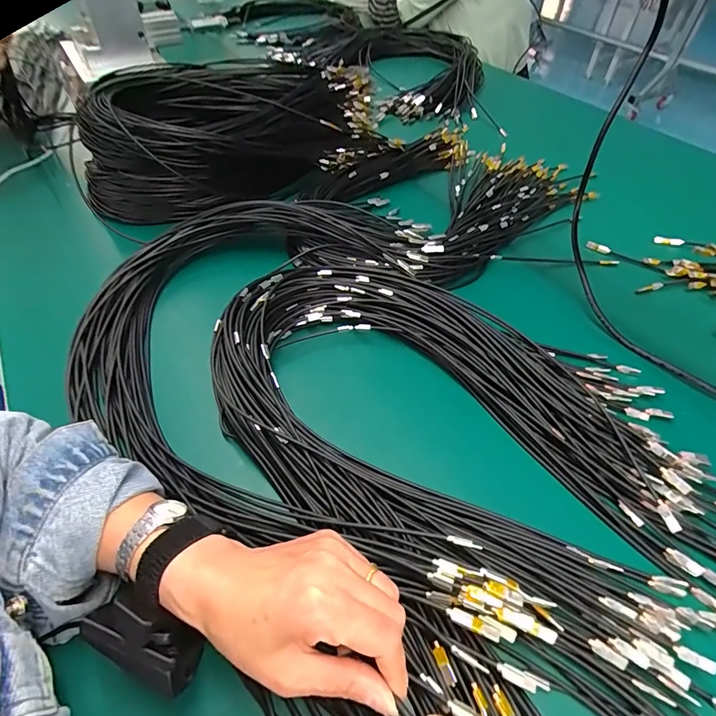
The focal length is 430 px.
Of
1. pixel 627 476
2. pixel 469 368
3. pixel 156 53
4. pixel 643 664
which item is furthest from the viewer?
pixel 156 53

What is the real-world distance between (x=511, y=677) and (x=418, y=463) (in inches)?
8.69

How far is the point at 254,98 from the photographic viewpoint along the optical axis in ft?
2.413

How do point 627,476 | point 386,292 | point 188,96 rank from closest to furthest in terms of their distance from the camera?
point 627,476
point 386,292
point 188,96

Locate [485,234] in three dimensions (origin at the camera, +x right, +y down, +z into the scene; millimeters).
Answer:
(180, -175, 604)

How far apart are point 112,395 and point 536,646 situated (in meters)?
0.425

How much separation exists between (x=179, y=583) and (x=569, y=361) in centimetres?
43.2

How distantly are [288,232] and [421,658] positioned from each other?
1.675 ft

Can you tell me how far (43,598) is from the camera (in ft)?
0.845

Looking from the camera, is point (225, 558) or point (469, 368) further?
point (469, 368)

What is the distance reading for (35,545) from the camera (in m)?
0.260

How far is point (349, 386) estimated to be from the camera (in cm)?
48.3

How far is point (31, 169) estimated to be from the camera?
75.5 cm

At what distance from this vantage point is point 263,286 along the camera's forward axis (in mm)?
481

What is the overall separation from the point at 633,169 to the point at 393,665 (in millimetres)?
879

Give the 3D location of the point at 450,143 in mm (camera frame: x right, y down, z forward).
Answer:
(172, -401, 795)

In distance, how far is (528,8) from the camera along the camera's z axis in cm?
133.8

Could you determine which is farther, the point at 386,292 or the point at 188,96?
the point at 188,96

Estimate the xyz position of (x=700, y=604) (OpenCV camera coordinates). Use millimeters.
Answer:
(257, 184, 319)

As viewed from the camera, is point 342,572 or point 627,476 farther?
point 627,476

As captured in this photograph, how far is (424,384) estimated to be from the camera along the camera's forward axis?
0.468 m

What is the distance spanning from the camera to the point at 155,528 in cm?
26.6

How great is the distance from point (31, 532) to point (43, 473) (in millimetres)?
36
